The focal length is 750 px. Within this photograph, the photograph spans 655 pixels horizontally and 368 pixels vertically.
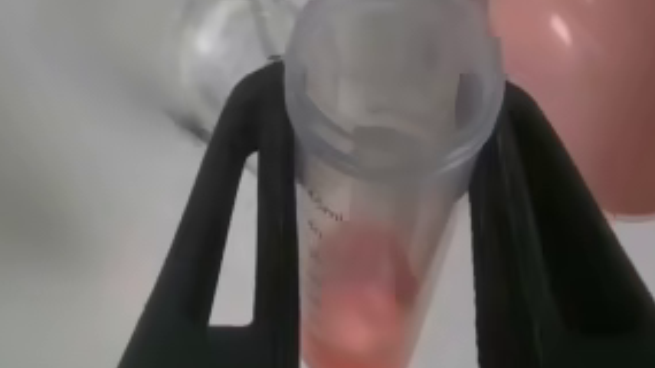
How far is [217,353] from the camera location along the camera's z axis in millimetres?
80

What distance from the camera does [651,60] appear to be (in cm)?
37.1

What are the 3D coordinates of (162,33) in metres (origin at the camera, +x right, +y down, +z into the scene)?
(-0.068, -0.062, 0.303)

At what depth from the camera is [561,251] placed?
90 mm

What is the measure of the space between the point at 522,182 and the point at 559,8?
30.1cm

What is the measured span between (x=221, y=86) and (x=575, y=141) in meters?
0.185

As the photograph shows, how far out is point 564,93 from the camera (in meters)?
0.380

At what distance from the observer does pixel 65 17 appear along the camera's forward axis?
28.6cm

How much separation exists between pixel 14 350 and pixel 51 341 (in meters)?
0.013

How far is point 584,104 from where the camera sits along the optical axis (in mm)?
383

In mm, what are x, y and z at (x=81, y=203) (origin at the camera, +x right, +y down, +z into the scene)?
(-94, 7, 287)

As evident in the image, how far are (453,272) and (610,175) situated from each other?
88mm

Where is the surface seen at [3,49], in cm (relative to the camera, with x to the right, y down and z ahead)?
(-12.2, -5.1, 27.6)

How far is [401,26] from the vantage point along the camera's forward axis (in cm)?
10.9

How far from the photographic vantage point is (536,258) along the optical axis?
0.292 feet

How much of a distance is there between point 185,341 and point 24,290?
0.722 ft

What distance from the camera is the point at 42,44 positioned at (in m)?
0.282
